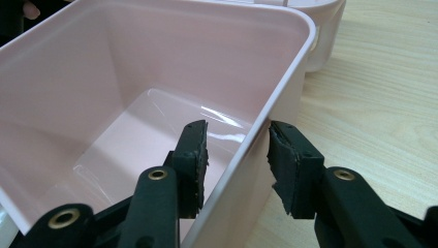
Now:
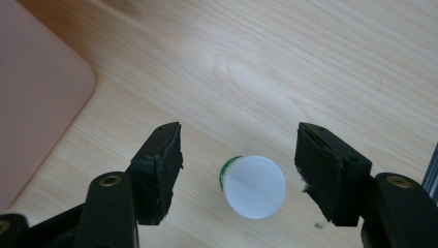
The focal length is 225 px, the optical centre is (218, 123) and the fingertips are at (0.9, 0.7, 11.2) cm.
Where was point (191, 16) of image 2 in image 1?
[373, 95]
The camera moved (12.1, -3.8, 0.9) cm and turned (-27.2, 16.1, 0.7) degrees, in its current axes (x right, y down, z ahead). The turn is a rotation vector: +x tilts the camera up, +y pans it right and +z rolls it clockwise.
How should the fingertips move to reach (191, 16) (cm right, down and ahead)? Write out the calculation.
Match in image 1: (373, 95)
Lens distortion: small
Without the rotation = (373, 95) rotated by (27.2, -16.1, -0.7) degrees = (310, -18)
Parallax in x = 310 - 191 = 119 px
Pixels from centre = 310 - 218 = 92 px
Depth = (focal length * move right - pixels from centre * move ahead) / parallax = (225 * 12.1 - 92 * 0.9) / 119 = (2722.5 - 82.8) / 119 = 2639.7 / 119 = 22.2 cm
Right of the camera = (x - centre x) * depth / focal length = (191 - 218) * 22.2 / 225 = -2.7 cm
Down from the camera = (y - centre y) * depth / focal length = (16 - 123) * 22.2 / 225 = -10.6 cm
From the fingertips = (right, down, depth) - fingertips = (-2.7, -10.6, 22.2) - (0.9, 0.7, 11.2) = (-3.6, -11.3, 11.0) cm
Is that point where the fingertips would close? no
